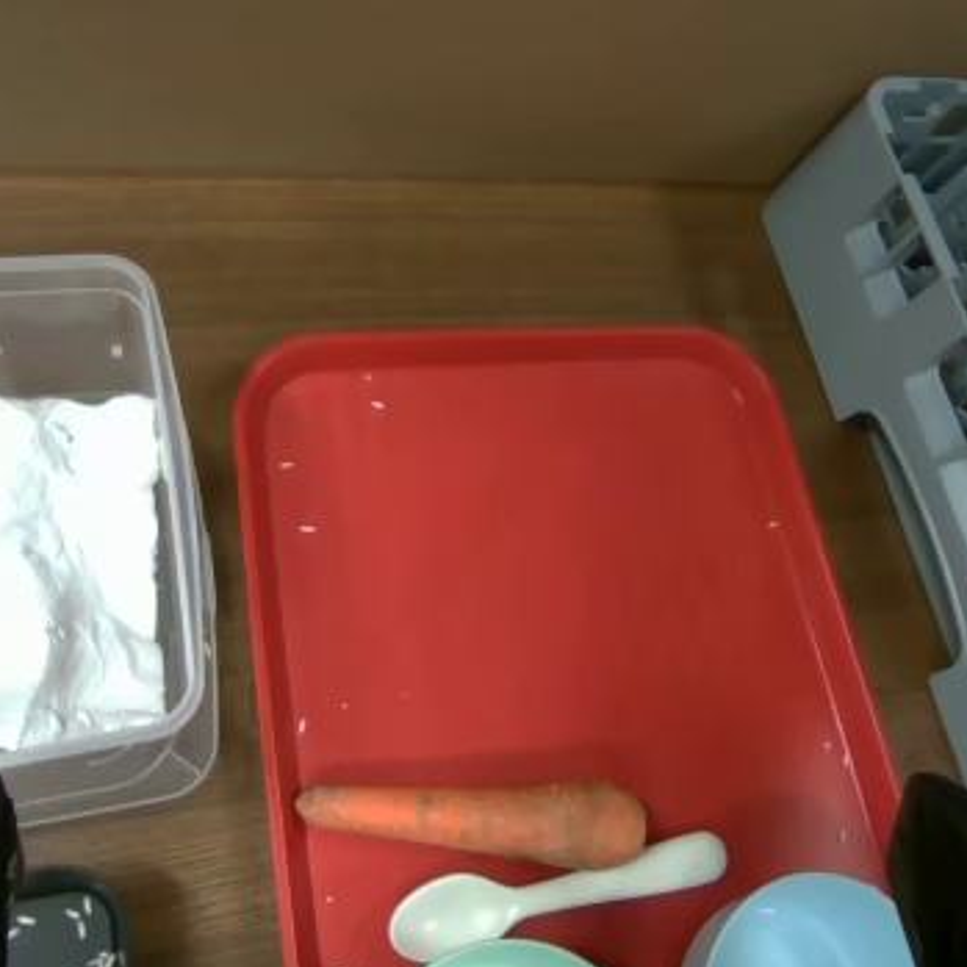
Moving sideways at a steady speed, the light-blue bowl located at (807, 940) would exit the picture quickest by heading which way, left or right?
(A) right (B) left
A
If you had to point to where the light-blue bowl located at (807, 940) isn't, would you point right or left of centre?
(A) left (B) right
A
